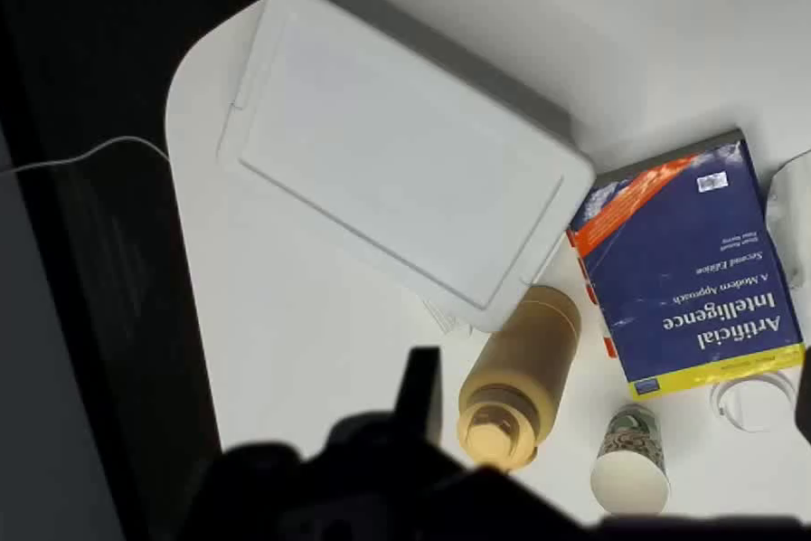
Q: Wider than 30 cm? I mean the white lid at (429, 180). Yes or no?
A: no
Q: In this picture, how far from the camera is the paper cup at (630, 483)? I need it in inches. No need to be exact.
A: 27 in
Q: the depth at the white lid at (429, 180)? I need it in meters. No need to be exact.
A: 0.61 m
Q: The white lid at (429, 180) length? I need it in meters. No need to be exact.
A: 0.33 m
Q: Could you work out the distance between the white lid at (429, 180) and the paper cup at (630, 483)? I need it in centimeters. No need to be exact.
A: 37 cm
